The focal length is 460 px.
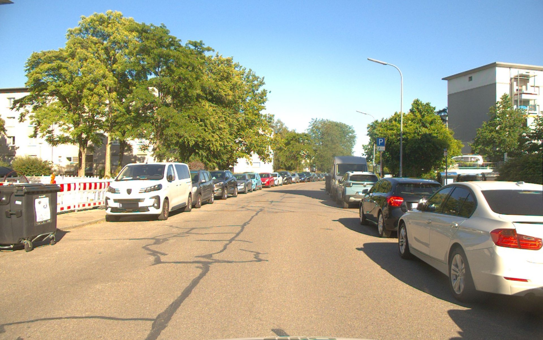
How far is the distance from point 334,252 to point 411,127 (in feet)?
84.2

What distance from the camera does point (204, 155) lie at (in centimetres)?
5532

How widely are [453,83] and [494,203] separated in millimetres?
74590

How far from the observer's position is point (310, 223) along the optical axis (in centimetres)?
1350

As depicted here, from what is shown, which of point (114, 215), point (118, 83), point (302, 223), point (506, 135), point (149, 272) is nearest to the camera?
point (149, 272)

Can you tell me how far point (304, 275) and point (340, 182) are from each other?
16.1 meters

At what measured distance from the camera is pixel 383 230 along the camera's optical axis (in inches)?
446

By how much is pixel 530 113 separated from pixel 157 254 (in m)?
68.6

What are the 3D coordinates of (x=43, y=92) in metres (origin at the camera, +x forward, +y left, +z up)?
(41.93, 21.32, 6.55)

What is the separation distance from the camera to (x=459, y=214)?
20.2 ft

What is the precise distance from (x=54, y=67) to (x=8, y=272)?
38.3 meters

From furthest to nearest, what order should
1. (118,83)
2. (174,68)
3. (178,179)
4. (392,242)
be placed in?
(118,83) > (174,68) > (178,179) > (392,242)

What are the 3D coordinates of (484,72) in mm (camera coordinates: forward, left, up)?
(67639, -30854, 13304)

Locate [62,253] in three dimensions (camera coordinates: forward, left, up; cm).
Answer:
(882, 412, -159)

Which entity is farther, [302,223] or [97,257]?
[302,223]

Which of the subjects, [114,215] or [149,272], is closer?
[149,272]

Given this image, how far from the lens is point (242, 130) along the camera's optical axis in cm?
6421

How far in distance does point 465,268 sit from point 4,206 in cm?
842

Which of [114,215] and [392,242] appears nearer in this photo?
[392,242]

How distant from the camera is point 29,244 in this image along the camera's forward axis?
30.1ft

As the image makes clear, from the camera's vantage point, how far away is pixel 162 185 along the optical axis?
48.8 ft

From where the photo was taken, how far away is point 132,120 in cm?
3871

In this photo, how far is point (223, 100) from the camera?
187 ft
